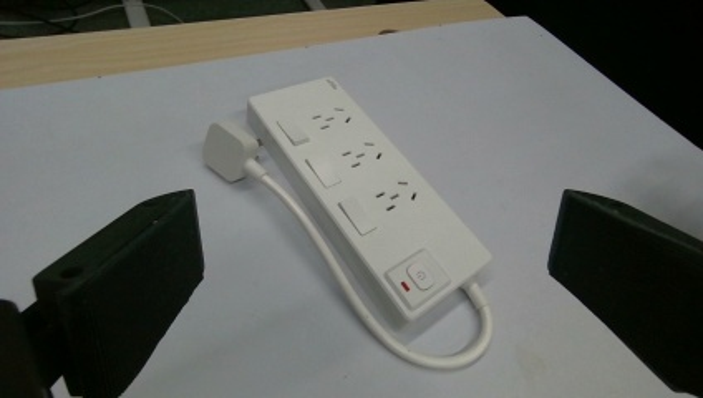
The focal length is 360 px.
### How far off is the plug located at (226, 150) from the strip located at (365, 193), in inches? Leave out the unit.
4.1

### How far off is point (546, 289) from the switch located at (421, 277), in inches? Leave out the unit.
4.8

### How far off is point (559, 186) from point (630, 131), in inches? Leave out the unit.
7.3

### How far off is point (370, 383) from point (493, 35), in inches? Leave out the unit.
19.1

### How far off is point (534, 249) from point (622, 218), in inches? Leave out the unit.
9.9

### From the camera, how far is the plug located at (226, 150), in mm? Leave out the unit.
259

